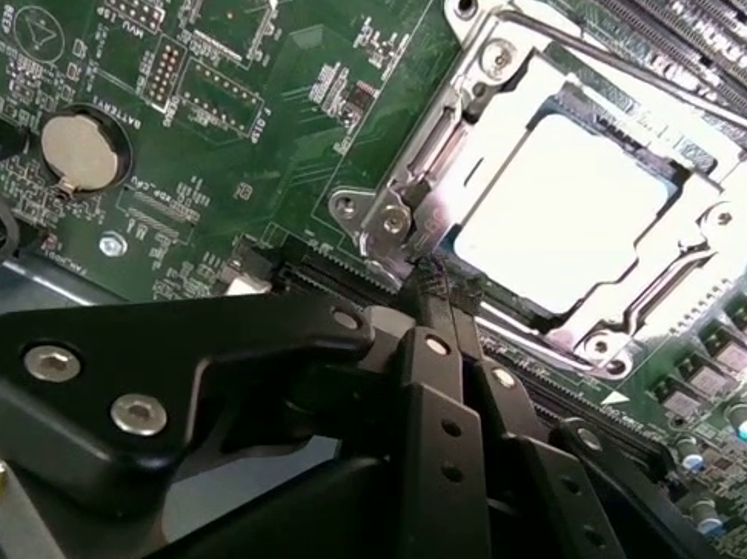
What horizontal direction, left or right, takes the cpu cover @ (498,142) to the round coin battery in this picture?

Left.

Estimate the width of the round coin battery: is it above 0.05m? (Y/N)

N.

